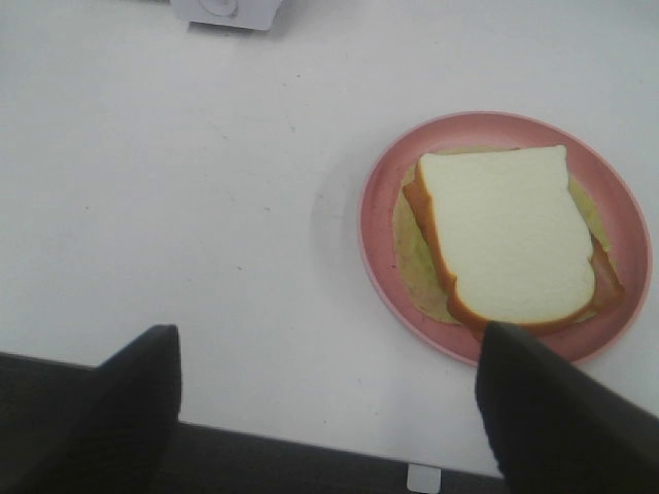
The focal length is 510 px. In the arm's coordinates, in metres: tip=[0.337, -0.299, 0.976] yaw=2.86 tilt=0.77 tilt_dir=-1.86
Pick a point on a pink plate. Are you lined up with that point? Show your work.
Pink plate: pixel (589, 337)
Going straight down, the gripper lands at: (318, 417)
Error right in the picture ~ 0.179 m
Error up in the picture ~ 0.049 m
Picture right, in the arm's axes = (cos(yaw), sin(yaw)) = (cos(2.86), sin(2.86)) = (-0.961, 0.278)
Picture up, in the arm's axes = (-sin(yaw), cos(yaw)) = (-0.278, -0.961)
Move = error right * picture right + error up * picture up = 0.179 * (-0.961, 0.278) + 0.049 * (-0.278, -0.961) = (-0.186, 0.003) m
Target = tip + move = (0.337, -0.299) + (-0.186, 0.003) = (0.151, -0.296) m
Length of the move = sqrt((-0.186)**2 + 0.003**2) = 0.186 m
Lined up (within 0.02 m)? 0.186 >= 0.02, so no
